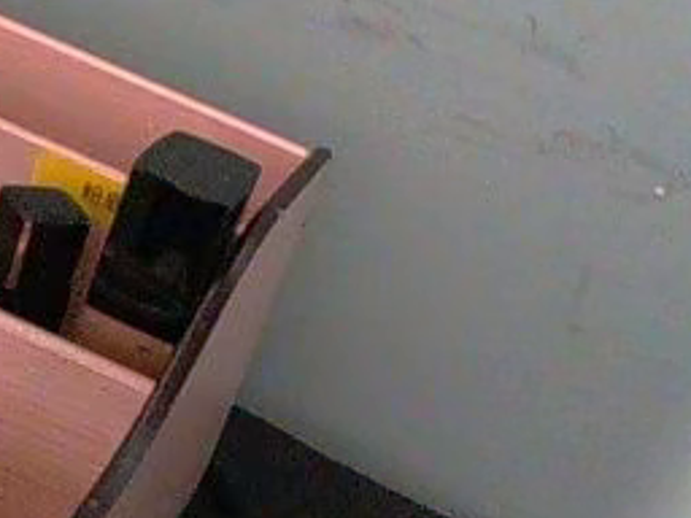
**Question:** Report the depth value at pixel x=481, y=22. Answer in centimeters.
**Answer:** 38.5 centimeters

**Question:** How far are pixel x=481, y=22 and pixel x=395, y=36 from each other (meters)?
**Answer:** 0.032 meters

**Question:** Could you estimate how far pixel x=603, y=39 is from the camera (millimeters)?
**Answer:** 378 millimeters

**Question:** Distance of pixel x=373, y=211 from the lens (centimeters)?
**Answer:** 41.7 centimeters

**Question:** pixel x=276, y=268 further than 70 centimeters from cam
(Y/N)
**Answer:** N

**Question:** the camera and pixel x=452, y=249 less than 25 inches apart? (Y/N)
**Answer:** Y

